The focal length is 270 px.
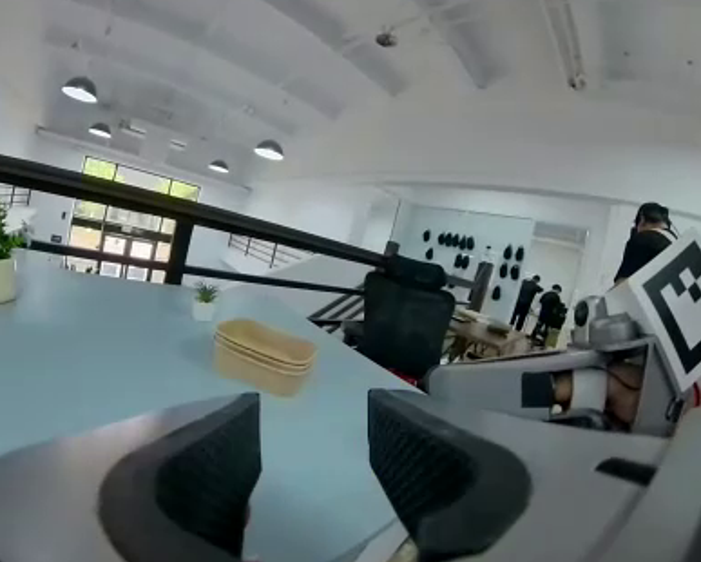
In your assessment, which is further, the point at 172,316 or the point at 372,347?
the point at 372,347

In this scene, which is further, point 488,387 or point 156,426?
point 488,387

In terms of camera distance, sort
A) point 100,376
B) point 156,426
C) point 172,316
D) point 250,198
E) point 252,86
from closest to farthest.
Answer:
point 156,426
point 100,376
point 172,316
point 252,86
point 250,198

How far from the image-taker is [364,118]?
4316 mm

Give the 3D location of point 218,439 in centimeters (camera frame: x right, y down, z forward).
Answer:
(-3.6, 4.6, 6.6)

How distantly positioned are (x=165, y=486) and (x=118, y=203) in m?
0.905

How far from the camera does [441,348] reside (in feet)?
4.694

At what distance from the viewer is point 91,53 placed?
2.339 m

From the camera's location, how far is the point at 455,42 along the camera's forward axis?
238.0 centimetres

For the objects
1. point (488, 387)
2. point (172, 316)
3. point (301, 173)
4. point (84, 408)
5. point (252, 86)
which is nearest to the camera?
point (488, 387)

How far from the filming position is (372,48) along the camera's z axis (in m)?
2.947

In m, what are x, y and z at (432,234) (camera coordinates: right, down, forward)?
(1.698, -0.940, 5.562)

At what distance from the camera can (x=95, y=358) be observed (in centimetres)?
28.5

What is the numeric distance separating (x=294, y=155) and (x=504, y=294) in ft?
16.353

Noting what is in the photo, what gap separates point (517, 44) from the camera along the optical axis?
87.45 inches

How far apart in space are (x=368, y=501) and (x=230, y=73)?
5221mm

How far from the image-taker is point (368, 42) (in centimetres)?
285.3

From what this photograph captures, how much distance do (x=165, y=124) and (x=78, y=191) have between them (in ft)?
19.581

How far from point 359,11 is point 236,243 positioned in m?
5.317

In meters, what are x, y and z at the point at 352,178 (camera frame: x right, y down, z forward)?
(0.054, -1.747, 4.476)

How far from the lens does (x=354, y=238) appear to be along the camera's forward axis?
471.5 cm

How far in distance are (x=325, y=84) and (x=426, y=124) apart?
1.766 metres

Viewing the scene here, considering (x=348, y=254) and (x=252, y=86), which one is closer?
(x=348, y=254)
